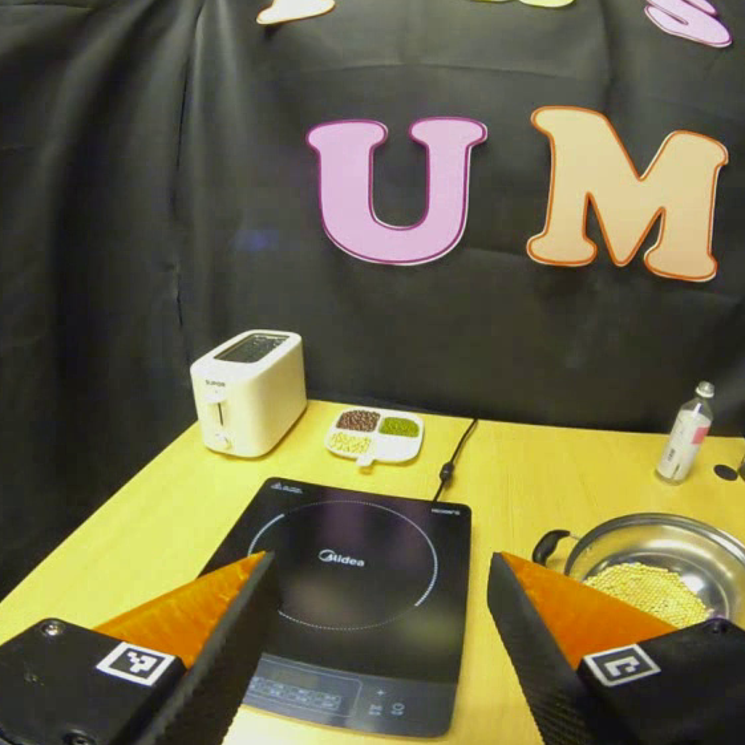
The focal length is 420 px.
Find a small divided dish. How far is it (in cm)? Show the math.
Location: (376, 436)
Edge pixels: (326, 437), (421, 437)
Span in the image = 421 - 326 = 95 px
True span ~ 15.9 cm
Depth = focal length * true span / span in the image = 420 * 15.9 / 95 = 70.3 cm
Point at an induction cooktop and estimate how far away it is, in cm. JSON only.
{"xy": [359, 668], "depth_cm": 27.1}
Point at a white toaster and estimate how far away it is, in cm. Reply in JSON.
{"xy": [246, 376], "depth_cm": 60.3}
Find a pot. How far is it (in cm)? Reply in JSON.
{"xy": [671, 542], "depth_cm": 38.6}
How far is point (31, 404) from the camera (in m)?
0.57
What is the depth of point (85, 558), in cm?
39.5
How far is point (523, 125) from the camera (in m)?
0.54
